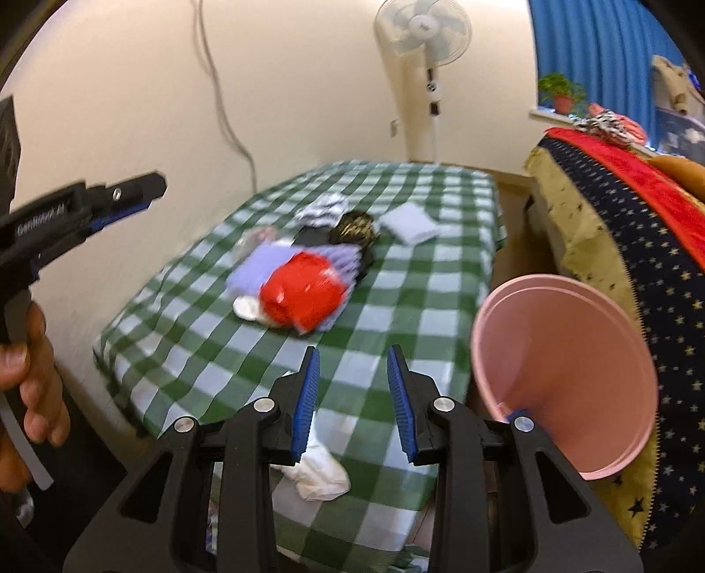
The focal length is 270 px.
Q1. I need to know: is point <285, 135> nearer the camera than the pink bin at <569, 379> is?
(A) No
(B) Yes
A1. A

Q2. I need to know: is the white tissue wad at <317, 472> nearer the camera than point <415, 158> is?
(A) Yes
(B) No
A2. A

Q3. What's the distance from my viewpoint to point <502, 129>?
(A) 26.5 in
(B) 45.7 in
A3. B

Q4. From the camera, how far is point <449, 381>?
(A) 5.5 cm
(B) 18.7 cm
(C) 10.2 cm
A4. B

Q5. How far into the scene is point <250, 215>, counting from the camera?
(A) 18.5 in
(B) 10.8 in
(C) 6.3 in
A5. A

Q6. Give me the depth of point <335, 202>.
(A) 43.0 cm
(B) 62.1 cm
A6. A

